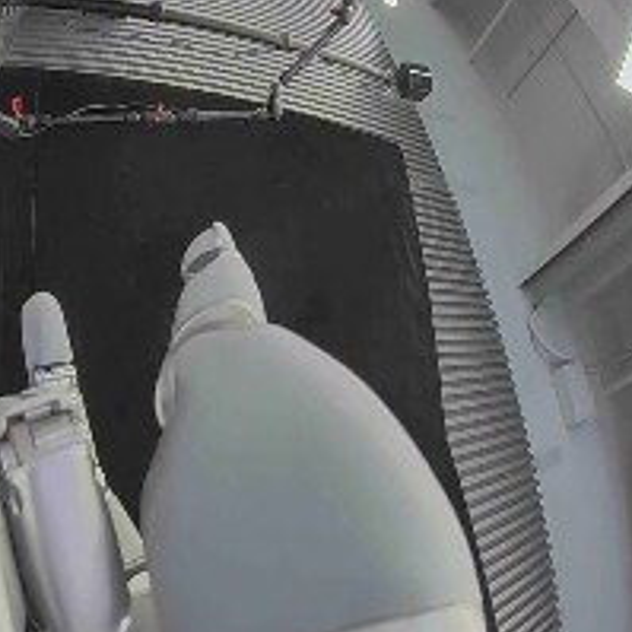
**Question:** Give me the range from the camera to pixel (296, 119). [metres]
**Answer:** 1.457 metres.

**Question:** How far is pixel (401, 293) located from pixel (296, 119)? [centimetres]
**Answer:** Straight line: 59.4 centimetres.

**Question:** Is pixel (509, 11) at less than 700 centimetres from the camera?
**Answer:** yes

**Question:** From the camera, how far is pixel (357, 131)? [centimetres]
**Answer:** It's about 164.5 centimetres away.

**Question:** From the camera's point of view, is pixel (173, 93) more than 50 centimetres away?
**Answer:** yes

